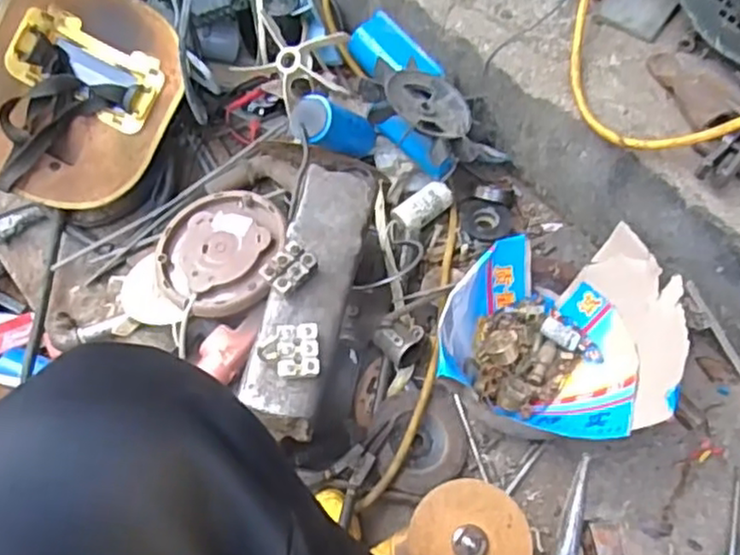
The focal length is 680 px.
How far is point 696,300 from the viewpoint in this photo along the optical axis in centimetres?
69.9

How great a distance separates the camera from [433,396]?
0.678 meters

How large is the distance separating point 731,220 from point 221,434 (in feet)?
1.747

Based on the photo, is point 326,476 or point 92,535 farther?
point 326,476

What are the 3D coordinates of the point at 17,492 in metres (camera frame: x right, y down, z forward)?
(-0.121, 0.073, 0.231)

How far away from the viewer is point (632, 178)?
26.52 inches

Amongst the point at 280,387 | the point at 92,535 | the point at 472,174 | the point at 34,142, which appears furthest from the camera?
the point at 472,174

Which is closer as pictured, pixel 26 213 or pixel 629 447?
pixel 629 447

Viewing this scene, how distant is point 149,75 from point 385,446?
485 mm

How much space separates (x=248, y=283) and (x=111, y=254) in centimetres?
19.4

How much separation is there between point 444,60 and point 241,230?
0.313 metres

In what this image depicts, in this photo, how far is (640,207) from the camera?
2.265 ft

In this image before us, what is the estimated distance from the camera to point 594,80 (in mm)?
693

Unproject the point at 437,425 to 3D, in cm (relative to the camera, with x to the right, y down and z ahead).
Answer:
(6.7, 14.6, 67.5)

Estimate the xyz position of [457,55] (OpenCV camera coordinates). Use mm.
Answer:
(100, -254, 779)

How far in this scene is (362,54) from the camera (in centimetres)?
84.0

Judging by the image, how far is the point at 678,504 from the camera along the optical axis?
0.657 m

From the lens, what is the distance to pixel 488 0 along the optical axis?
0.761 m

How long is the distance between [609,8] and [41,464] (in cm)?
71.5

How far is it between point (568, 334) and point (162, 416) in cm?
52.4

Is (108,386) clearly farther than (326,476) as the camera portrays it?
No

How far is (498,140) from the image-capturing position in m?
0.805

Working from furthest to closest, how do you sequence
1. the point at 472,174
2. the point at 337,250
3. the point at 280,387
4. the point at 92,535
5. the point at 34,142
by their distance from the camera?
the point at 472,174 > the point at 34,142 > the point at 337,250 > the point at 280,387 > the point at 92,535
